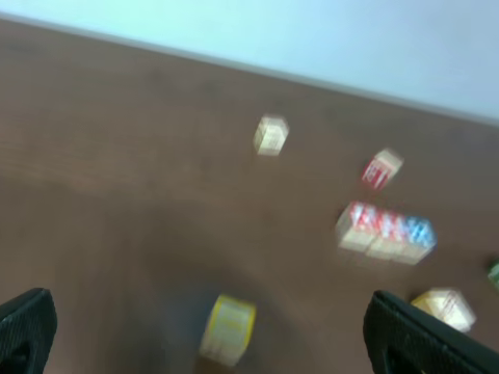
[INFO] depth to the red-edged block at (384, 166): 43 centimeters
[INFO] side shift to align with the red-edged block at (384, 166): right 22 centimeters
